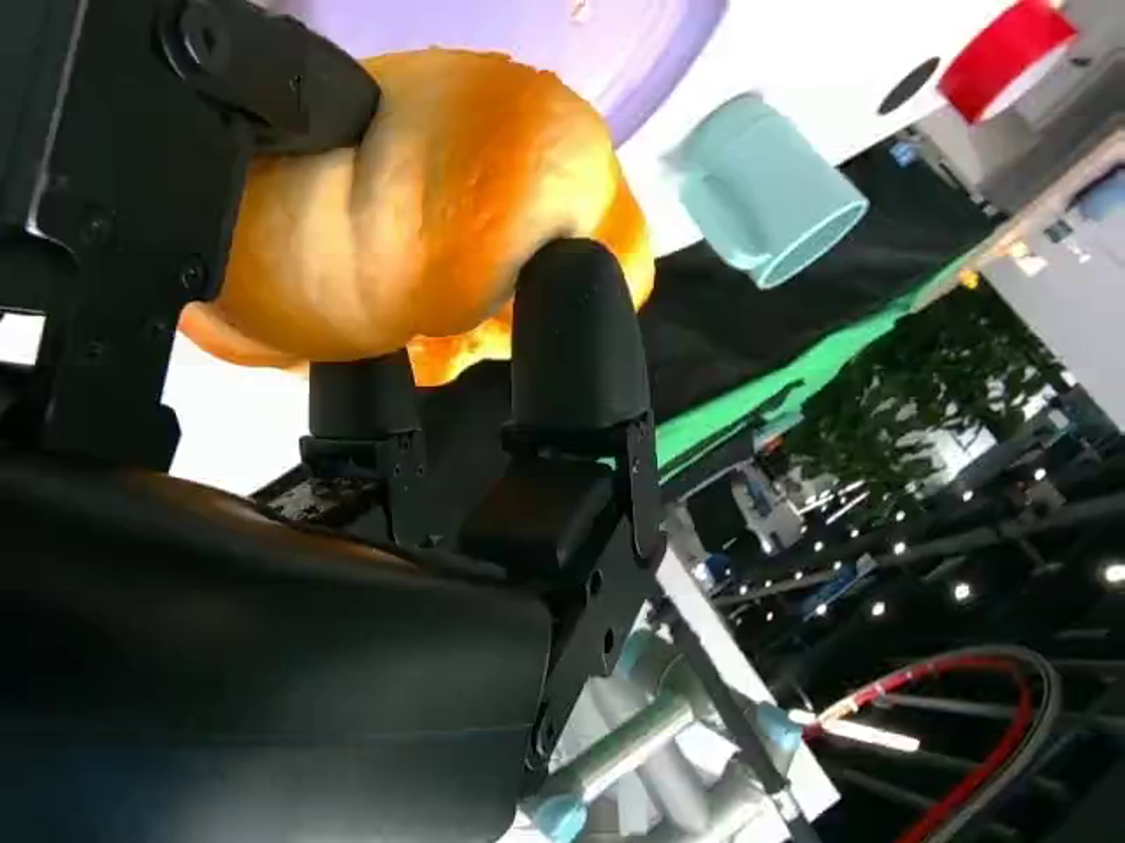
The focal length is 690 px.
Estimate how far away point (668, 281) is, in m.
0.929
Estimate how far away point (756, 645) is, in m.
5.117
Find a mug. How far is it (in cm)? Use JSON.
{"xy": [770, 206], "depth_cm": 38.5}
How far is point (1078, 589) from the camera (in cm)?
382.2
